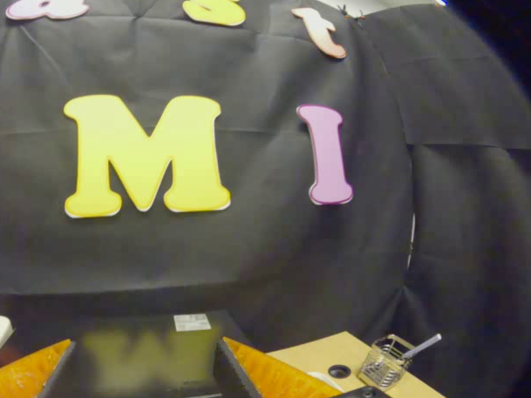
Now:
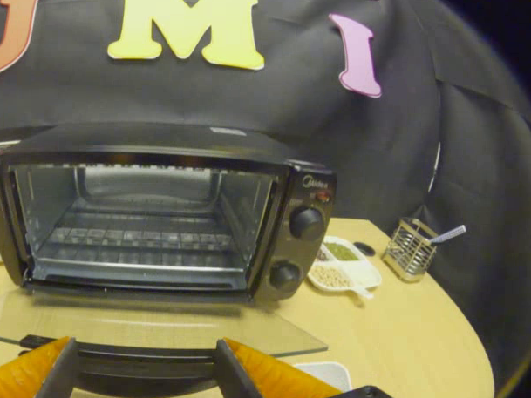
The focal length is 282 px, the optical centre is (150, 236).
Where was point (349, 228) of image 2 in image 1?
[324, 350]
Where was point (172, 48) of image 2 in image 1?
[132, 198]
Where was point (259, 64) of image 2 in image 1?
[225, 203]
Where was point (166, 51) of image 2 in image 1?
[126, 204]
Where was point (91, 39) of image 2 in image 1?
[47, 190]
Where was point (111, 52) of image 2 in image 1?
[68, 210]
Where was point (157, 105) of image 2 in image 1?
[122, 268]
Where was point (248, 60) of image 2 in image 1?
[213, 200]
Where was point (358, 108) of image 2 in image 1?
[330, 218]
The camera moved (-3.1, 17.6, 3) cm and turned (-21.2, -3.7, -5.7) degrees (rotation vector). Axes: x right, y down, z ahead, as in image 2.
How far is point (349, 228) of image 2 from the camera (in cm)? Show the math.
In image 1: (324, 350)
Lens distortion: too large to triangulate
Depth by eye ≈ 53.0 cm
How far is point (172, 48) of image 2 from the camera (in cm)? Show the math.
In image 1: (132, 198)
Lens distortion: too large to triangulate
Depth by eye ≈ 47.2 cm
